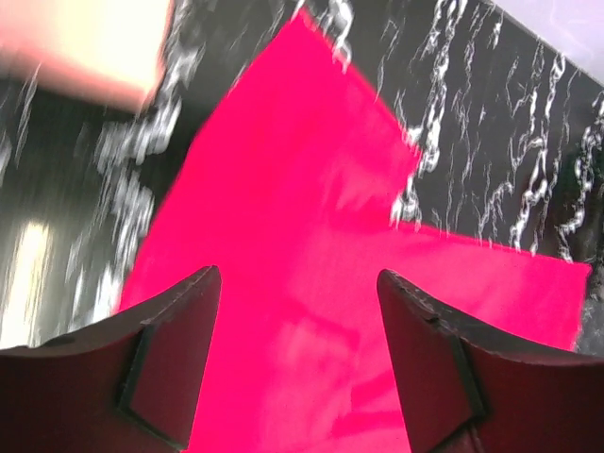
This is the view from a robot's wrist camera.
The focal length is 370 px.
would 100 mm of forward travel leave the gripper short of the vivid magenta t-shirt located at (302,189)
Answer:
yes
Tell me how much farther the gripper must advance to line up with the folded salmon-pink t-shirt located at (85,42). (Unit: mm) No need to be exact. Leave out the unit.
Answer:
158
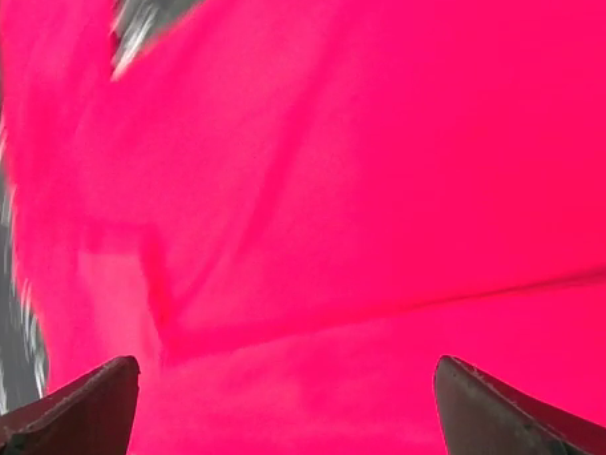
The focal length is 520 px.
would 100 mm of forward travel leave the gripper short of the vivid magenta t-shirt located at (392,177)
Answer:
yes
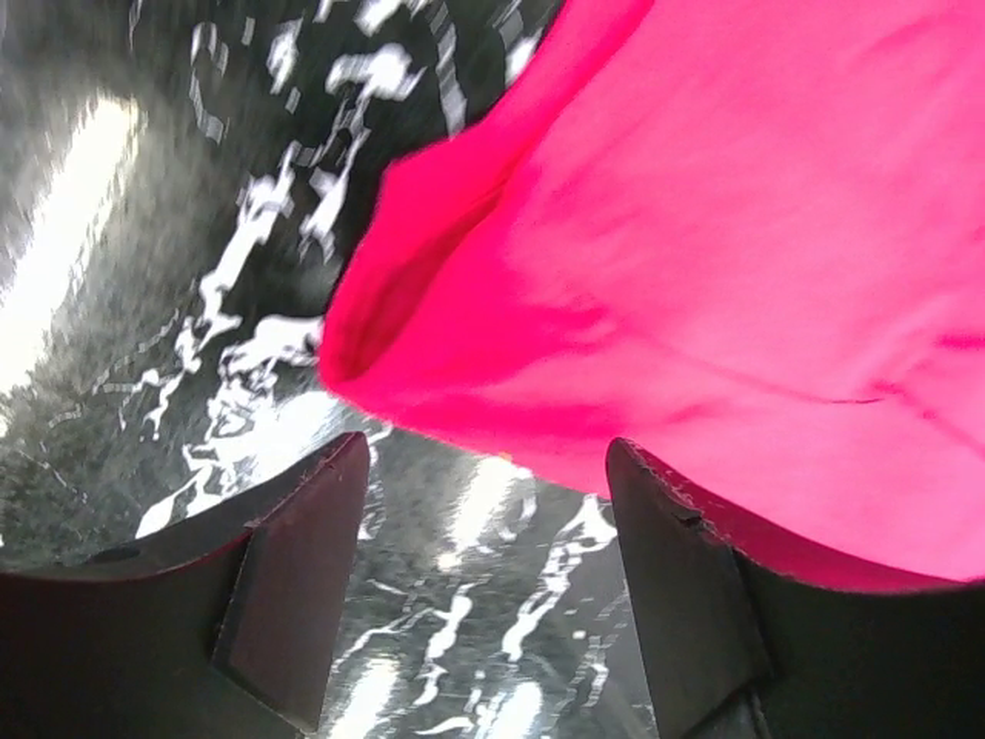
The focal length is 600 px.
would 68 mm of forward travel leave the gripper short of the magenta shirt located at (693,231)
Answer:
yes
